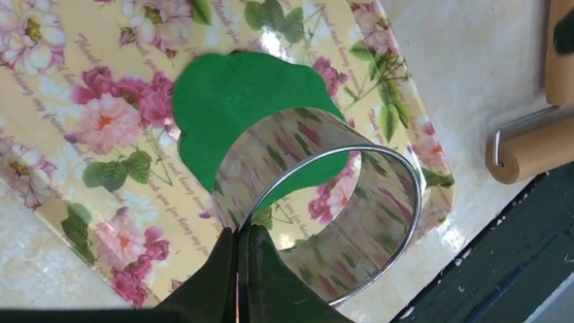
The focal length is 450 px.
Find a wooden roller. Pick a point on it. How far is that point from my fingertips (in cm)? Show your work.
Where the fingertips would meet: pixel (246, 236), depth ≈ 14.9 cm
Wooden roller: pixel (540, 150), depth ≈ 31.0 cm
Ahead = object depth - fingertip depth = 31.0 - 14.9 = 16.1 cm
Right of the fingertips ≈ 20.6 cm
Down from the fingertips ≈ -3.9 cm
Straight-line distance = sqrt(ahead^2 + right^2 + down^2) = sqrt(16.1^2 + 20.6^2 + (-3.9)^2) = 26.4 cm
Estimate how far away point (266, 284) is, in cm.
9.7
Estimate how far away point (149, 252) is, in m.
0.264
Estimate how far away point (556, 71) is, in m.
0.304
